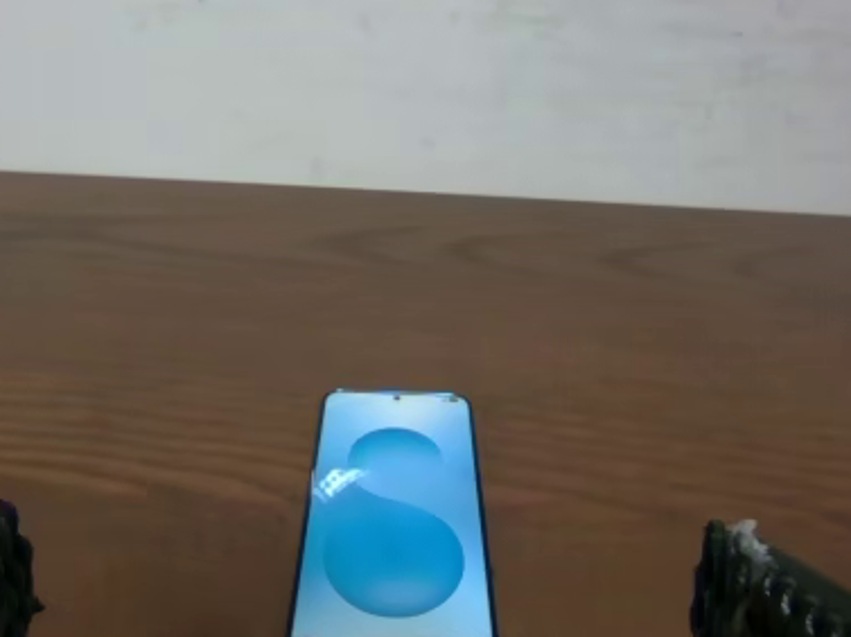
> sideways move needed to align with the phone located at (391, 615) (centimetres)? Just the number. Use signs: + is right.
0.9
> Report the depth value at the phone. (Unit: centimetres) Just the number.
26.5
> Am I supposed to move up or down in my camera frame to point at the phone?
down
